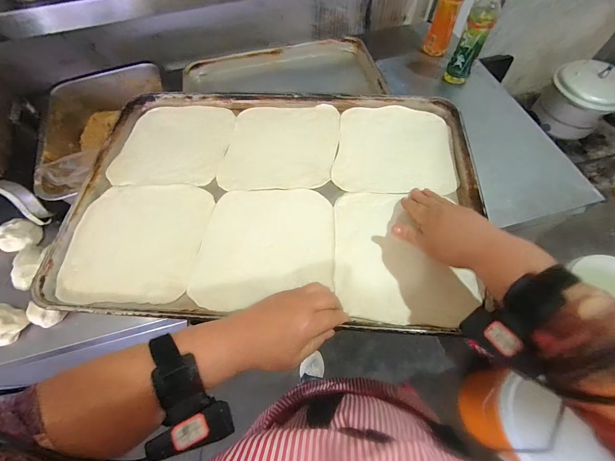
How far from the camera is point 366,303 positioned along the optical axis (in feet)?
1.18

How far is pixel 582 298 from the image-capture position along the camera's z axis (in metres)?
0.23

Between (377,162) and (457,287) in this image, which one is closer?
(457,287)

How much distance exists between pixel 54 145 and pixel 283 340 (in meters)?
0.64

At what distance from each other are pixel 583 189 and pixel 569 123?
78.3 centimetres

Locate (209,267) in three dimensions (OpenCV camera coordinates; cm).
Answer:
(-13.7, 5.3, 38.8)

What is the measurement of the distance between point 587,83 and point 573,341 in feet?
4.57

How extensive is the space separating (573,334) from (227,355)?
296 millimetres

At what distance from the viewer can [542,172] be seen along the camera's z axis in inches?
24.75

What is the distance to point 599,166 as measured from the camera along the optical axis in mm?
1273

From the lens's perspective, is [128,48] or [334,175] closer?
[334,175]

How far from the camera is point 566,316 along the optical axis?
0.23m

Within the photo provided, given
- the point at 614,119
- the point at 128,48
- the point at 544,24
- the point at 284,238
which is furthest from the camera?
the point at 544,24

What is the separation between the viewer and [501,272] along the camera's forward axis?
0.27 meters

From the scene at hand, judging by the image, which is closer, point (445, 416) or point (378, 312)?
point (378, 312)

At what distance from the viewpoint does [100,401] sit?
23.1 centimetres

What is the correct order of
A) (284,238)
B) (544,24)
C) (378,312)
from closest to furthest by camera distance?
(378,312)
(284,238)
(544,24)

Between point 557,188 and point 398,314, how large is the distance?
1.829ft

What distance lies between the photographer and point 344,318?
0.33m

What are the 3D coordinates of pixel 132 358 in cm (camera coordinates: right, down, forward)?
(-15.9, 11.6, 25.2)

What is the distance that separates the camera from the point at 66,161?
46.0cm

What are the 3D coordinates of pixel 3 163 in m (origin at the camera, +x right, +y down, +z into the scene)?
(-0.560, -0.123, 0.513)

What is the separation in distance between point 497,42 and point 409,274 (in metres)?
1.32
